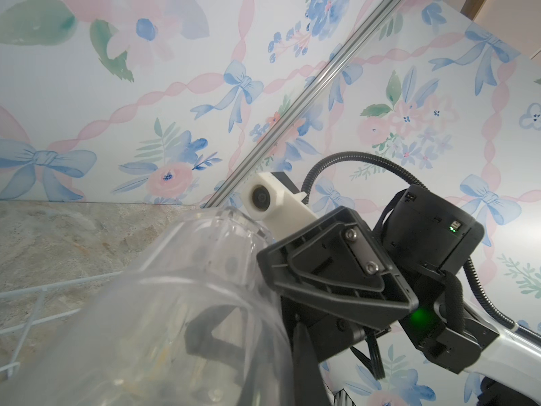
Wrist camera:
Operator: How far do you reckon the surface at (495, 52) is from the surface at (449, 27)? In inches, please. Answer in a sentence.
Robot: Taking depth into account, the surface at (495, 52) and the surface at (449, 27) are 5.3 inches apart.
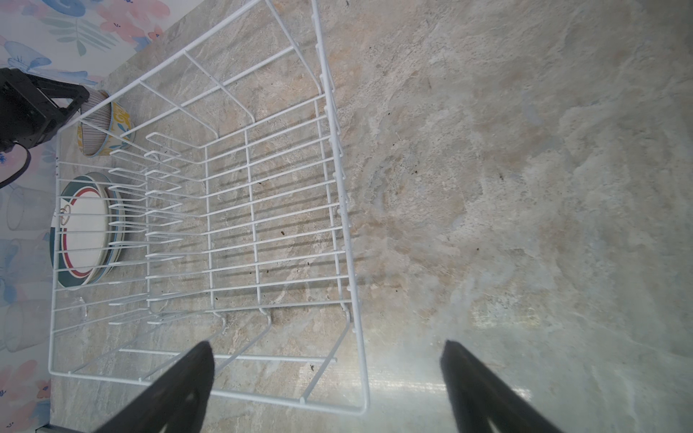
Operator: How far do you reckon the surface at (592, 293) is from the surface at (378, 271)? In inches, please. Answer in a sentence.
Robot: Taking depth into account, the surface at (592, 293) and the surface at (378, 271) are 7.0 inches apart.
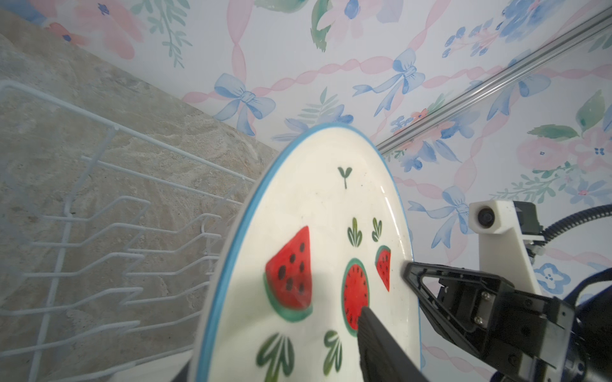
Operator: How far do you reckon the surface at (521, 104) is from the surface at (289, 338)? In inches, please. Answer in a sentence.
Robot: Taking depth into account, the surface at (521, 104) and the surface at (289, 338) are 34.2 inches apart.
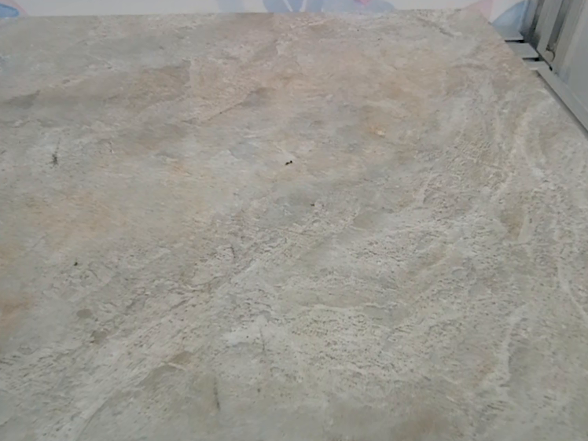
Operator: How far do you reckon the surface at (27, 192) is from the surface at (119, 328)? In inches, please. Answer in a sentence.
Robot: Taking depth into account, the surface at (27, 192) and the surface at (119, 328) are 3.8 inches apart.
